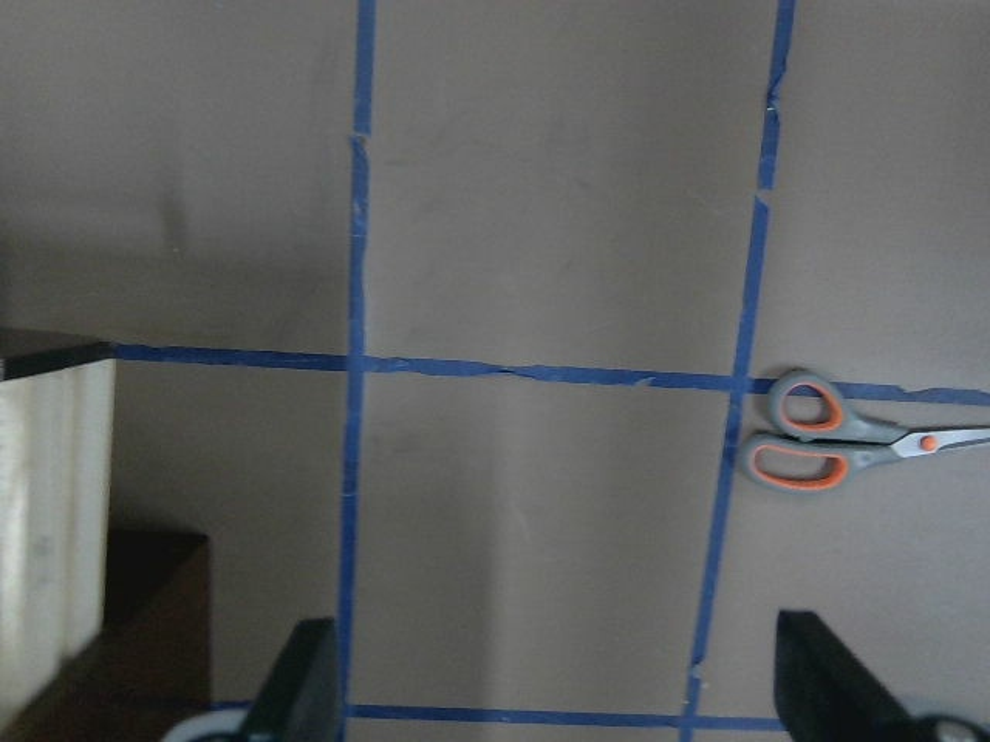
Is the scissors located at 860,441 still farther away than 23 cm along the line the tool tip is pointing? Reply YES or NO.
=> YES
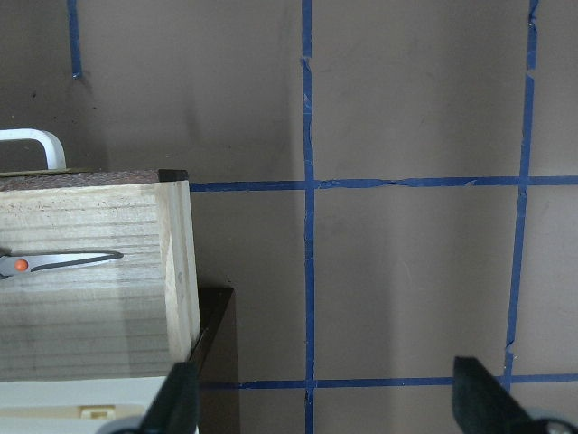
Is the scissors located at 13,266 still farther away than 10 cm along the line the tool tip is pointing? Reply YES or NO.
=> YES
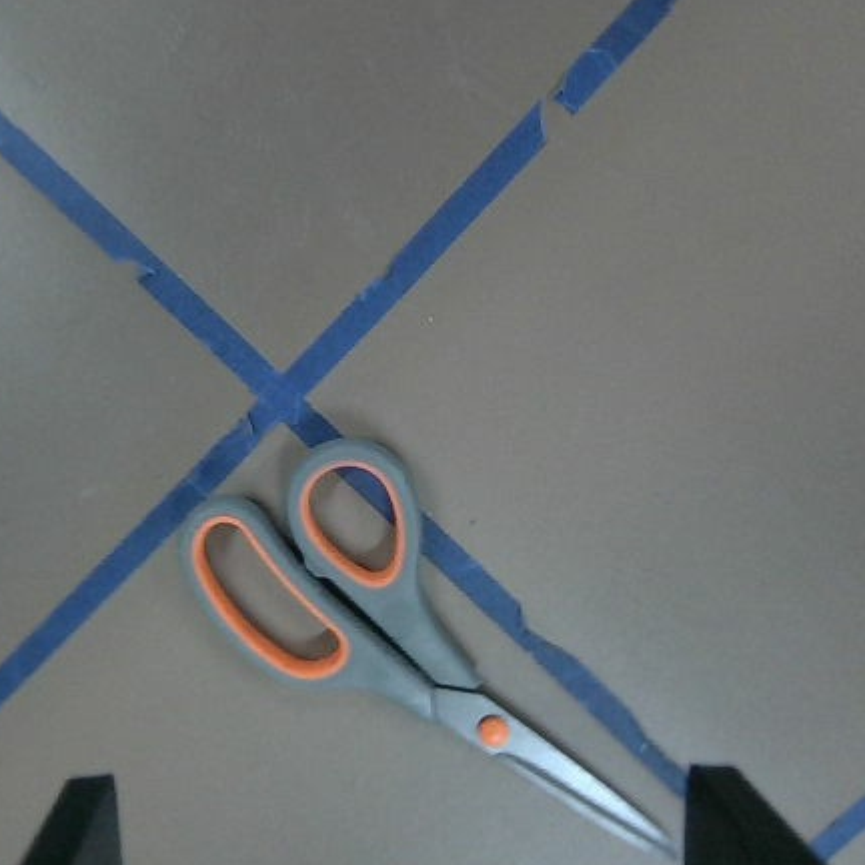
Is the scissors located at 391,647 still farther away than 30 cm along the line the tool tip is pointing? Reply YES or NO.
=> NO
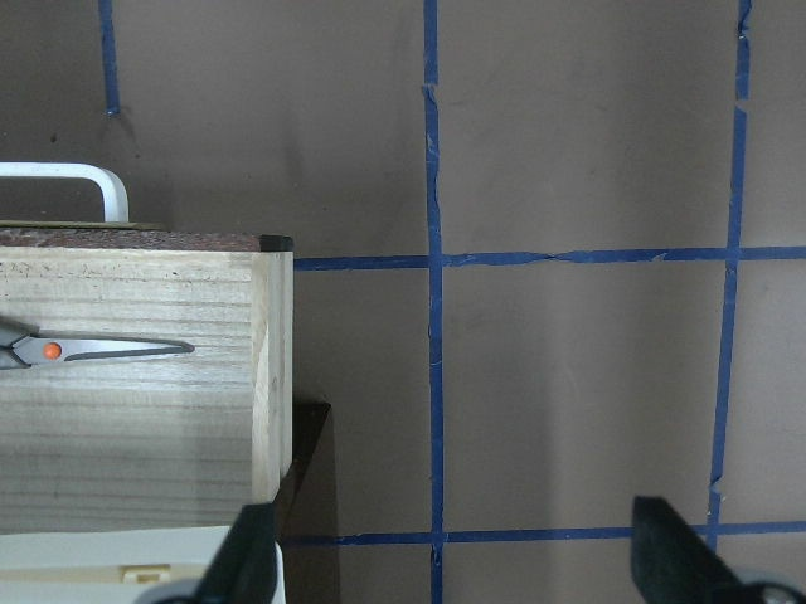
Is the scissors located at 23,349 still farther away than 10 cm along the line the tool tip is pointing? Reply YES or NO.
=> YES
